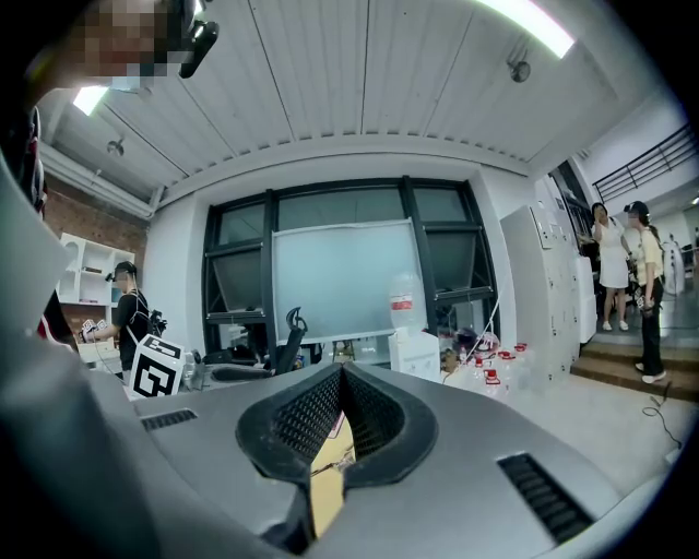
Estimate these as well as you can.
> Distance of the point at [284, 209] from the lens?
around 1.87 meters
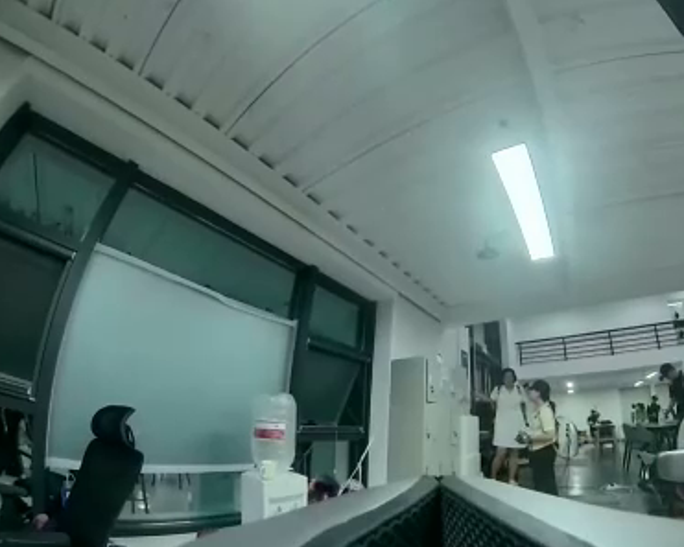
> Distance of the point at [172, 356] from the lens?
around 1.73 meters
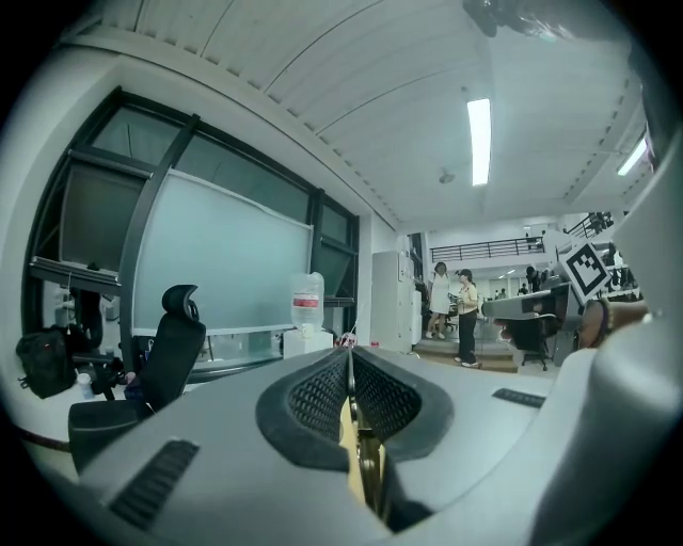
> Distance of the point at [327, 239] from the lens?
around 2.05 meters
